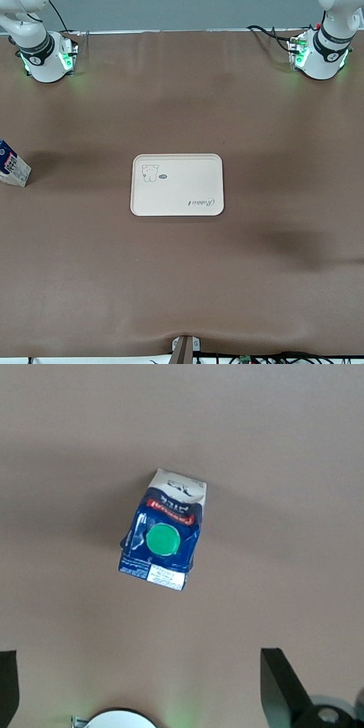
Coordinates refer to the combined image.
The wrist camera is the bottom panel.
How far do I shift left or right to line up with the milk at (x=164, y=540) in metres? Digits only. Use signs: + is right.
0.011
Compute the distance along the gripper's forward axis from the finger tips to the milk at (x=164, y=540). (Unit: metres) Digits only.
0.255
